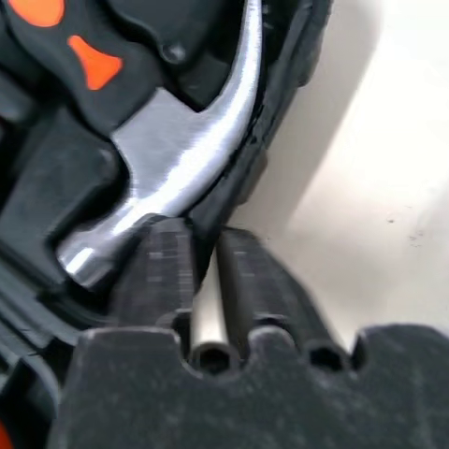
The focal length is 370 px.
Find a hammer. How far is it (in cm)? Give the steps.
Location: (178, 168)
Opposite edges: (139, 111), (211, 183)
Size in pixels = sqrt((211 - 139)**2 + (183 - 111)**2) = 102 px
True size ~ 2.5 cm
Distance = focal length * true size / size in pixels = 370 * 2.5 / 102 = 9.1 cm
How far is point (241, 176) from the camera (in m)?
0.090
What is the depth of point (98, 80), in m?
0.091
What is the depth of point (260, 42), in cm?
8.9
